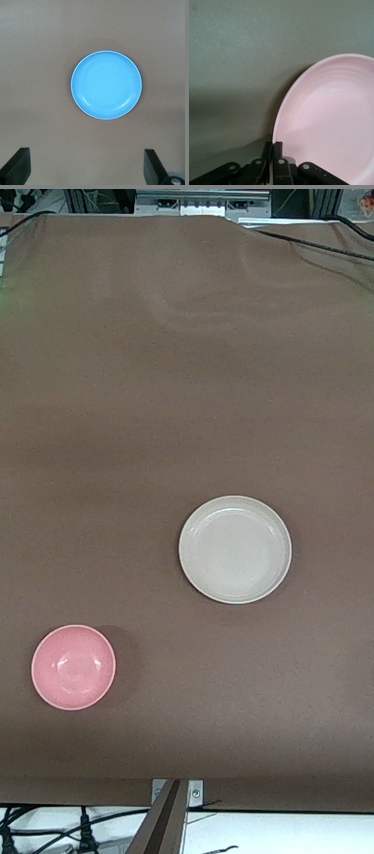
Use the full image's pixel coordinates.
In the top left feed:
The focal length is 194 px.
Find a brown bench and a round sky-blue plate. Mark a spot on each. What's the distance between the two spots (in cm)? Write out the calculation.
Brown bench: at (40, 33), depth ≈ 54.4 cm
Round sky-blue plate: at (105, 85), depth ≈ 56.3 cm
Offset in the image plane ≈ 23.6 cm
Depth offset = 56.3 − 54.4 = 1.9 cm
Distance = √(offset in the image plane² + depth offset²) = √(23.6² + 1.9²) = 23.7 cm
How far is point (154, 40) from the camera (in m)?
0.537
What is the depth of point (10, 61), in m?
0.565
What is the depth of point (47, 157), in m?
0.627
